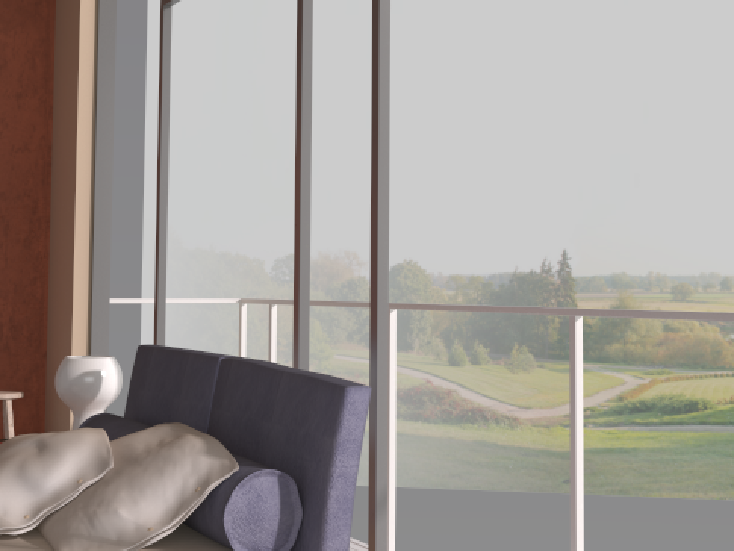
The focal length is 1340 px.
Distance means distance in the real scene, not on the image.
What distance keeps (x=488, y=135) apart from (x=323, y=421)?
67.6 ft

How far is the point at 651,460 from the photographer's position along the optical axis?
22.5 m

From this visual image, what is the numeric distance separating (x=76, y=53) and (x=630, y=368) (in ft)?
56.3

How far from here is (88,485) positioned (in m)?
3.19

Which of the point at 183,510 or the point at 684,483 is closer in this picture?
the point at 183,510

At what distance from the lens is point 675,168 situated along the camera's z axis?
73.7ft

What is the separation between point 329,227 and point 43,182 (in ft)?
55.3

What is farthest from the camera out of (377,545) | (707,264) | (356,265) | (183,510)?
(356,265)

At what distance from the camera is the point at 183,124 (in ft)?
81.1

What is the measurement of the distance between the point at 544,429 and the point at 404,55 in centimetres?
697

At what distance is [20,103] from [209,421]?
3988 millimetres

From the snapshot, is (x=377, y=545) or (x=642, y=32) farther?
(x=642, y=32)

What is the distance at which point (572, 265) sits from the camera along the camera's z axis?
22.9m

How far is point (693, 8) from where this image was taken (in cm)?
2241

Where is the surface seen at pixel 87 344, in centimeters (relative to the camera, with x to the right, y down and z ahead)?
(-138, 33, 671)

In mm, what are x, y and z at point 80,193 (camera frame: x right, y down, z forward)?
(-1416, -412, 6699)

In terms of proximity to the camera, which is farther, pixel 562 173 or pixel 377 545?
pixel 562 173

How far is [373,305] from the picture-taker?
386cm

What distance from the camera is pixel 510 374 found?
76.0 ft

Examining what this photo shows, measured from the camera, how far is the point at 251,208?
80.0 feet

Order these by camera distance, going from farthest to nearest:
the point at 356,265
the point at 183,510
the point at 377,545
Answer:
the point at 356,265 → the point at 377,545 → the point at 183,510

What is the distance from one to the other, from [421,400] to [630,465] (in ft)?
12.2

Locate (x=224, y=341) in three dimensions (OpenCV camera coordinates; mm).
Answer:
(-2559, 1174, 24480)
